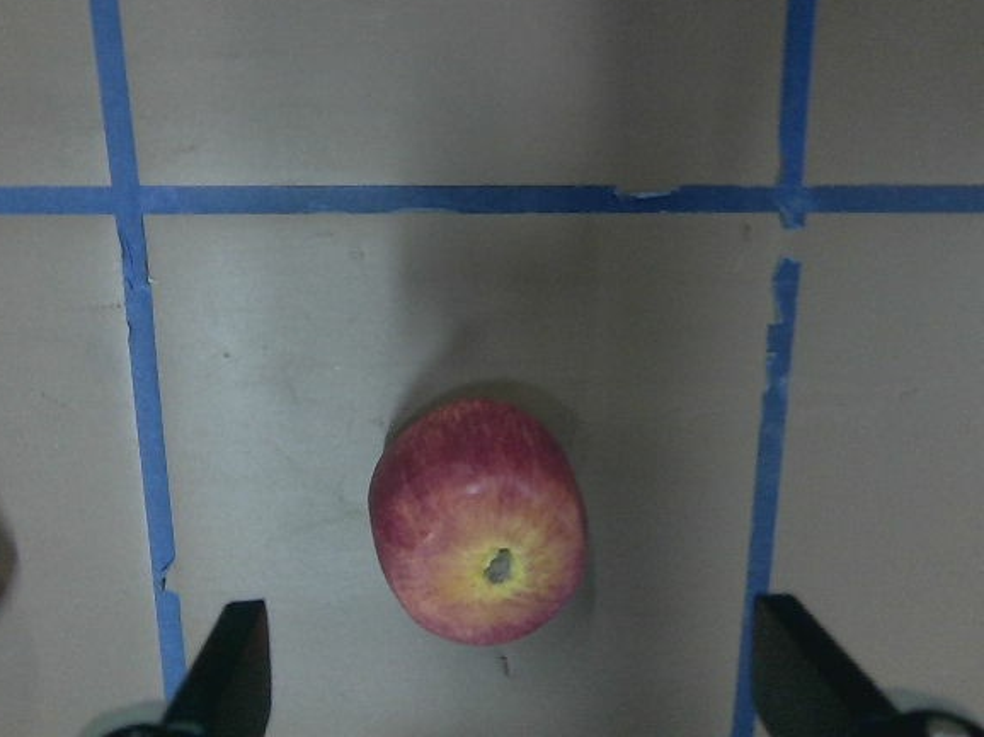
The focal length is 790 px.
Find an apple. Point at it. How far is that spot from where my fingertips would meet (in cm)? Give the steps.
Where the fingertips would meet: at (505, 614), depth ≈ 16.0 cm
Apple: at (475, 502), depth ≈ 24.5 cm
Forward = object depth - fingertip depth = 24.5 - 16.0 = 8.5 cm
Right of the fingertips ≈ -0.3 cm
Down from the fingertips ≈ -0.4 cm
Straight-line distance = √(forward² + right² + down²) = √(8.5² + (-0.3)² + (-0.4)²) = 8.5 cm
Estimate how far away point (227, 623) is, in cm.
13.6
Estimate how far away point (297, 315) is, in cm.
29.3
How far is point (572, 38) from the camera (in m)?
0.269
